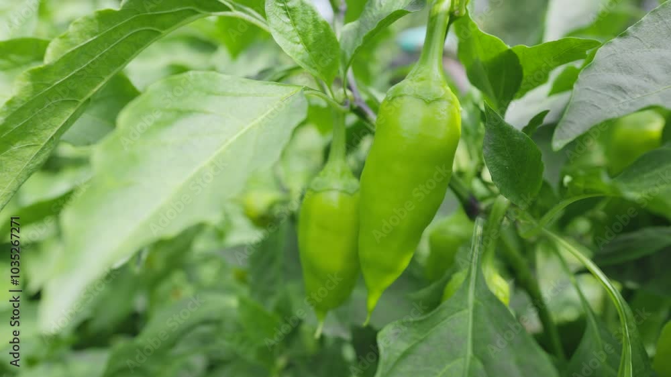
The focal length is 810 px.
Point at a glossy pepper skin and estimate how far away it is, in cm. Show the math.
Position in the image: (407, 165)
Opposite edges: (370, 315), (445, 12)
Size in pixels = sqrt((445 - 370)**2 + (315 - 12)**2) = 312 px
Real size ~ 10.3 cm
Depth = focal length * real size / size in pixels = 810 * 10.3 / 312 = 26.7 cm
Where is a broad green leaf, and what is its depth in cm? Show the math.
Position in the image: (170, 171)
Opposite edges: (41, 324), (272, 82)
Size in pixels = sqrt((272 - 41)**2 + (324 - 82)**2) = 335 px
Real size ~ 9.7 cm
Depth = focal length * real size / size in pixels = 810 * 9.7 / 335 = 23.5 cm
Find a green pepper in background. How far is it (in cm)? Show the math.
Position in the image: (330, 231)
Opposite edges: (318, 333), (338, 114)
Size in pixels = sqrt((338 - 318)**2 + (333 - 114)**2) = 220 px
Real size ~ 8.1 cm
Depth = focal length * real size / size in pixels = 810 * 8.1 / 220 = 29.8 cm
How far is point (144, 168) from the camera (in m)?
0.23
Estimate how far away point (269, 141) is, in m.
0.25
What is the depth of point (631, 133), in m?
0.34
